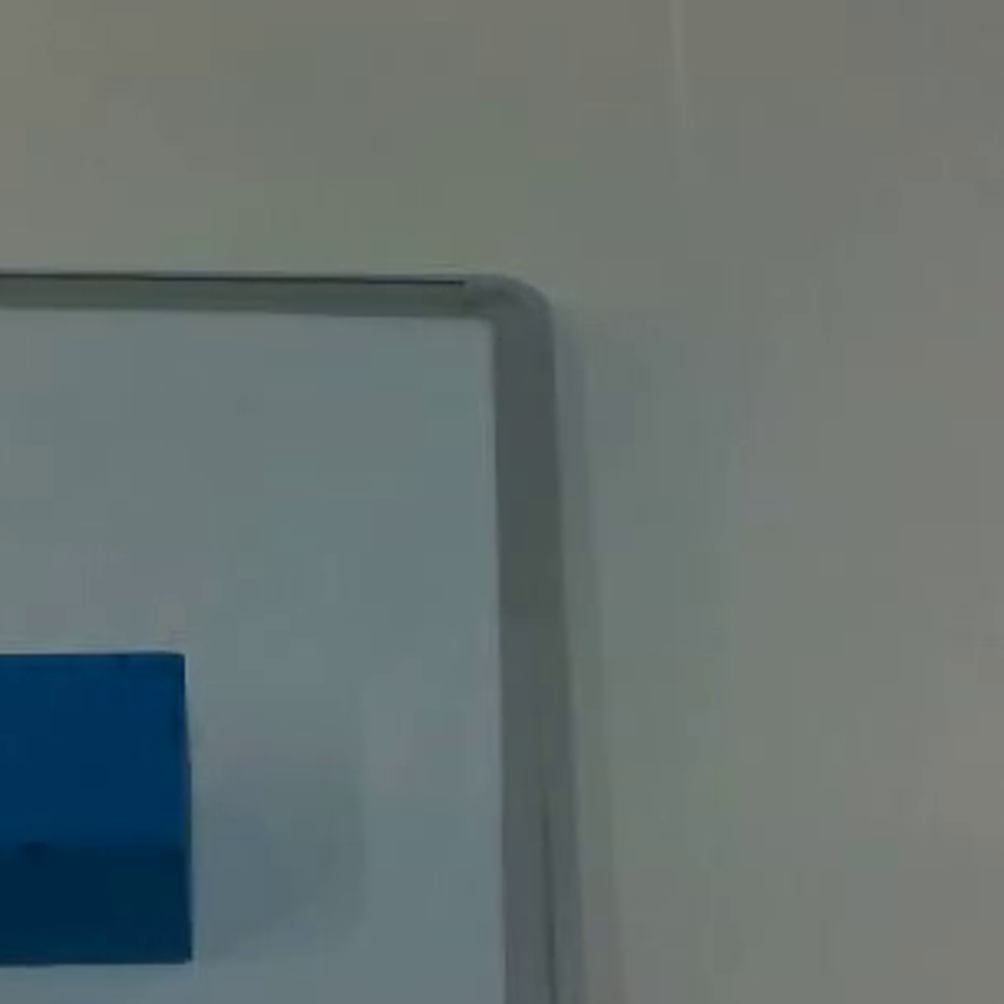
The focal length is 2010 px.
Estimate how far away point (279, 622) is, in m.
0.490
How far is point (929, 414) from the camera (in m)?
0.524
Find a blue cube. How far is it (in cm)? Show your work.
Position in the image: (61, 833)
Endpoints: (60, 653), (66, 964)
Apparent size = √((66 − 60)² + (964 − 653)²) = 311 px
True size ≈ 6.6 cm
Depth = focal length × true size ÷ apparent size = 2010 × 6.6 ÷ 311 = 42.7 cm
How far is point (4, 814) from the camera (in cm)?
39.3
